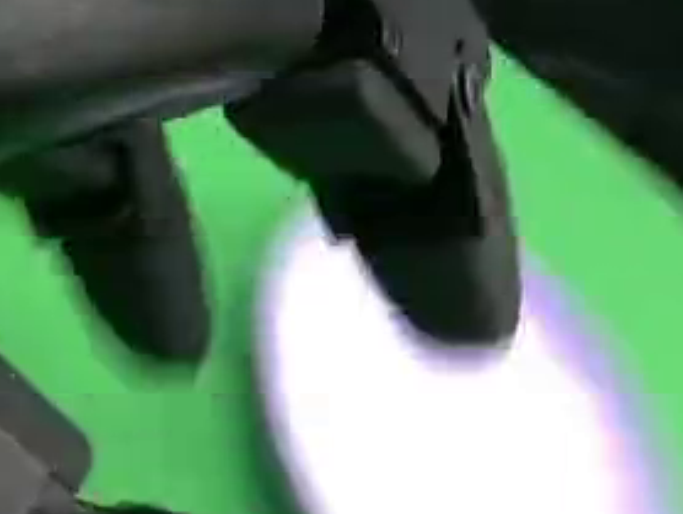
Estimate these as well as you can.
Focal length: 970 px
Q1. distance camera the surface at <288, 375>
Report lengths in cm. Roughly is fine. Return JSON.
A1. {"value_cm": 31}

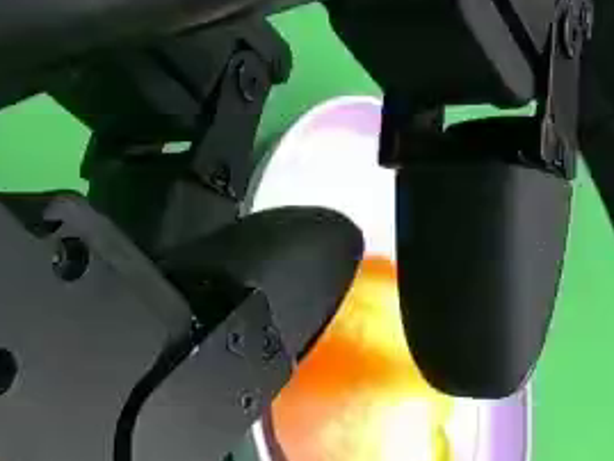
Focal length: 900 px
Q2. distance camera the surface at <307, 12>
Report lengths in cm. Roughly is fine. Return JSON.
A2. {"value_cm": 38}

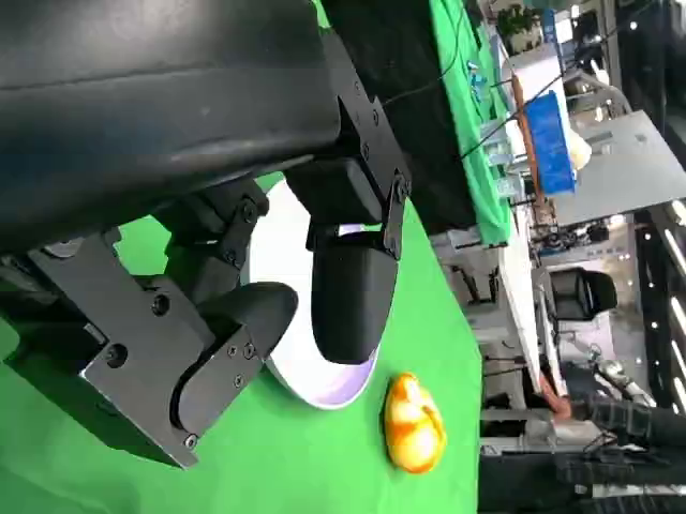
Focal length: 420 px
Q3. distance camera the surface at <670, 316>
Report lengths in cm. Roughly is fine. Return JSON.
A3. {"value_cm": 366}

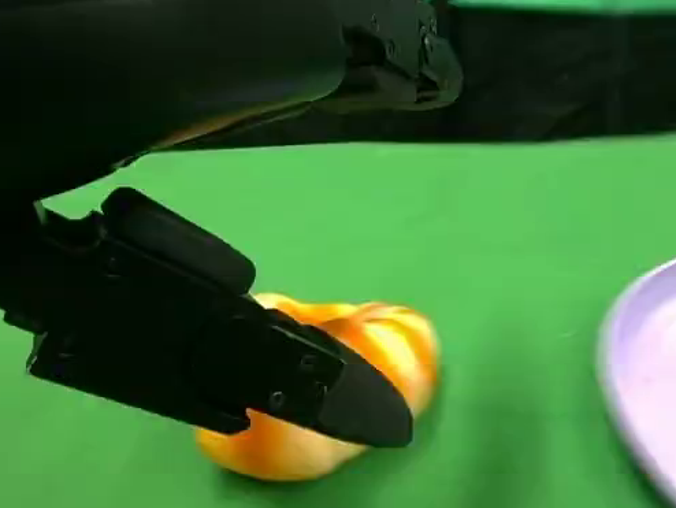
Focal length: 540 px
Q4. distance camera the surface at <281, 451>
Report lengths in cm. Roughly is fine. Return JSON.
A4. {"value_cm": 19}

